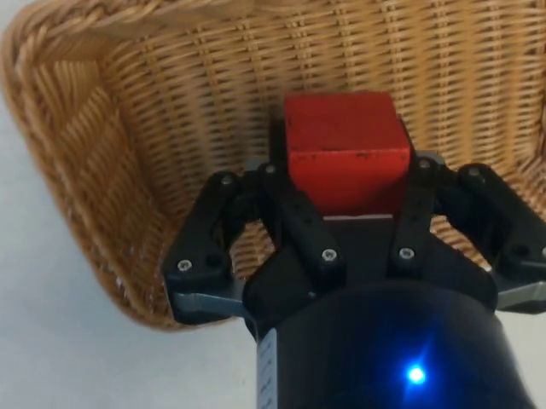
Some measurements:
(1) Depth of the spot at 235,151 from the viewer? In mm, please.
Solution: The camera is 305 mm from the spot at 235,151.
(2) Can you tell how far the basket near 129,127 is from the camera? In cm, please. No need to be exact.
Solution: Its depth is about 29 cm.
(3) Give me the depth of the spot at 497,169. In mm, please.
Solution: The depth is 334 mm.
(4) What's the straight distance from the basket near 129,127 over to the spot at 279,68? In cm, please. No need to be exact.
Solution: Roughly 9 cm in a straight line.
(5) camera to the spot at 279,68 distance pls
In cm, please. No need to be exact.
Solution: 28 cm.
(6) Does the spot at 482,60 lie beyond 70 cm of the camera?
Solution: no
